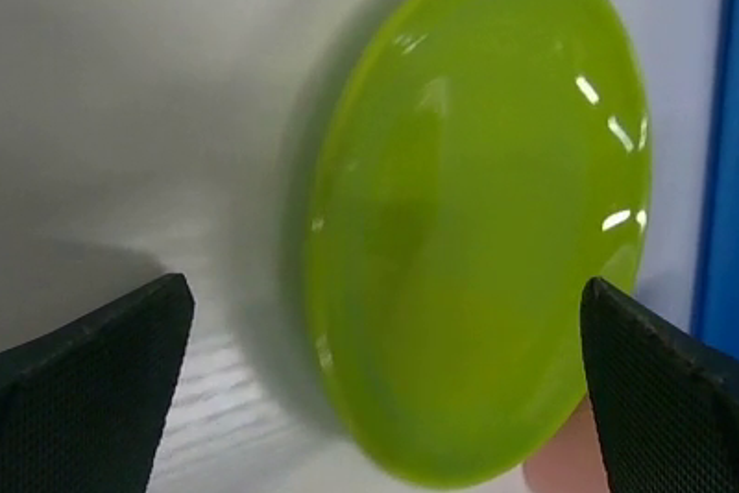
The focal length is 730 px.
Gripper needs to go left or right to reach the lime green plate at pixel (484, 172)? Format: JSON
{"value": "right"}
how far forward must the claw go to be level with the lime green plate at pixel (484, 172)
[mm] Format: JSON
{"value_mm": 57}
